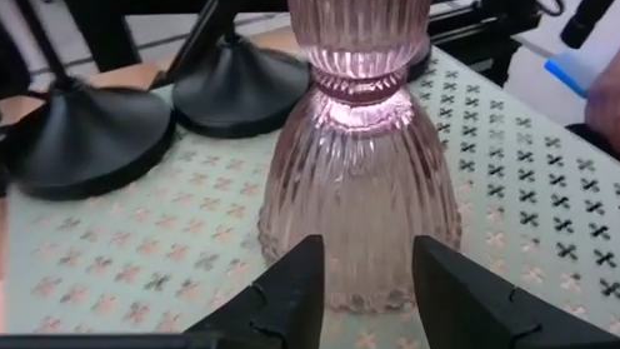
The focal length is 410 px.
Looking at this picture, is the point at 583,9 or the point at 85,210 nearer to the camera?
the point at 85,210

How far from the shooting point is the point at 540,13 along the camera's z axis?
0.508 metres

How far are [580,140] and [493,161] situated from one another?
0.134 feet

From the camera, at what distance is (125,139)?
166 mm

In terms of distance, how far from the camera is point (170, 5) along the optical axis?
575 mm

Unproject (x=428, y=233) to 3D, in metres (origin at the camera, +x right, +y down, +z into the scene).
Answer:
(0.034, 0.017, 0.116)

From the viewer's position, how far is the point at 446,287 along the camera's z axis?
0.261 ft

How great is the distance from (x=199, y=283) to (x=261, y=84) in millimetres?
94

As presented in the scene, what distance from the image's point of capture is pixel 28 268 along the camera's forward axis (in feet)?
0.455

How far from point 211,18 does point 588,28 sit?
16.18 inches

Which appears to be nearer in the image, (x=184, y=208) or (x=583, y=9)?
(x=184, y=208)

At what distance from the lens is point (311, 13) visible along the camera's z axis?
9.0 cm

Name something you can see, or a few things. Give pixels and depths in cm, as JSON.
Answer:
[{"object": "green rack", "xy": [555, 215], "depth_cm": 13.6}]

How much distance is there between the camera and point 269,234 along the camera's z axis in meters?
0.127

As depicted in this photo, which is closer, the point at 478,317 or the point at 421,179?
the point at 478,317

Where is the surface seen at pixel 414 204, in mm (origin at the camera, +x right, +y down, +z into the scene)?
(29, 8, 112)

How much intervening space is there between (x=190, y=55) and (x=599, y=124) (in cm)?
47.4

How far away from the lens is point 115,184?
0.162 metres
